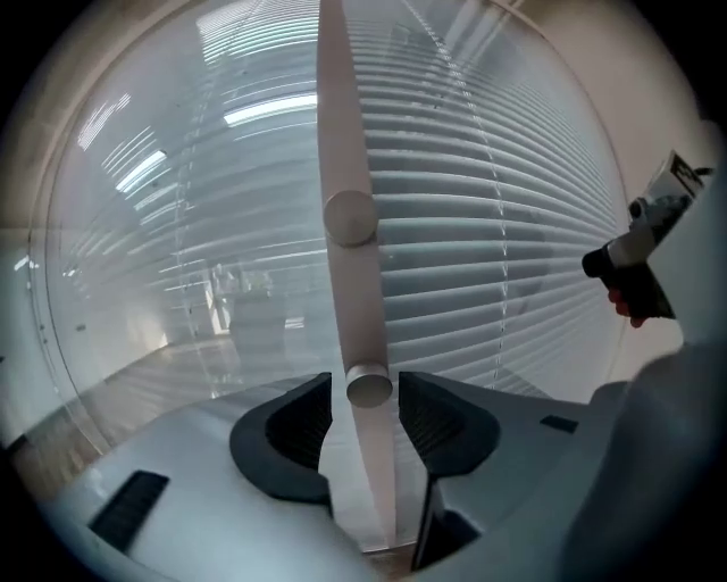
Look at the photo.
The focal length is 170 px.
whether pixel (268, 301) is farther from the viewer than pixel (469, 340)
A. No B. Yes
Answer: A
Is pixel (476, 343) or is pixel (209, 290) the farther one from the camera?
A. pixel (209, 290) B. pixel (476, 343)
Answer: B
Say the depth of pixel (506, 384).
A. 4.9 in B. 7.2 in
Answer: B
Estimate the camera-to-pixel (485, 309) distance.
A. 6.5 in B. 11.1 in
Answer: A
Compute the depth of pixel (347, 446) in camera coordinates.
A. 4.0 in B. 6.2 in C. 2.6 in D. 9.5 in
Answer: B
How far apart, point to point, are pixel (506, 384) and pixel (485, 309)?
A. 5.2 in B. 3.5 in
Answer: A
